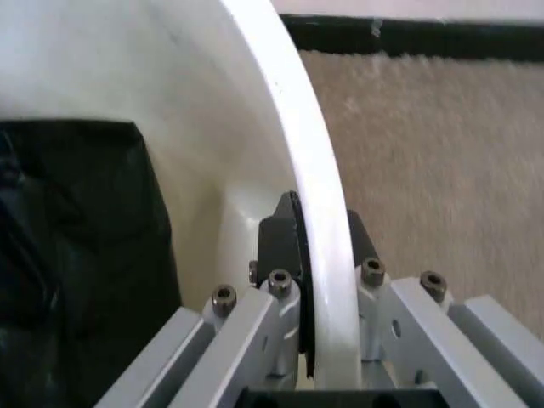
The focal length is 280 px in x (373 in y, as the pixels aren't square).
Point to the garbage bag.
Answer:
[77, 255]

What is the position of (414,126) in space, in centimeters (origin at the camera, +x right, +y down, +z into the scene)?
(20.3, -8.4, 38.4)

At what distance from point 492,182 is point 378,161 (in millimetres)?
140

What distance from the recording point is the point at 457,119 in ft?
1.219

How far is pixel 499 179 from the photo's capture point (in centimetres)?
35.0

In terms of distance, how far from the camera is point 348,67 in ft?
1.359

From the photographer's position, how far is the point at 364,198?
0.385m

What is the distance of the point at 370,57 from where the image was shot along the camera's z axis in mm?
404

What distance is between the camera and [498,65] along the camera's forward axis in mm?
369

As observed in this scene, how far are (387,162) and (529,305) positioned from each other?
0.205m

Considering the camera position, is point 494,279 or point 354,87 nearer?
point 494,279

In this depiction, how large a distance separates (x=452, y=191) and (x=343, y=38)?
0.217 metres

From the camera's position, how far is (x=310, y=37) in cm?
41.0

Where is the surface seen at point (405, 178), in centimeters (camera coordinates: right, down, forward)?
(18.7, -2.9, 37.7)

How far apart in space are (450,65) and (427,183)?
0.435 ft

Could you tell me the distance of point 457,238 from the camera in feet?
1.147
